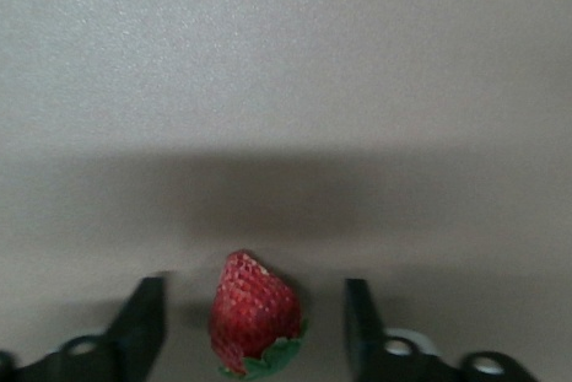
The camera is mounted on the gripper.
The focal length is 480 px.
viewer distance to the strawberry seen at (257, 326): 6 in
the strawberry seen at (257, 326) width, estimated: 1 in
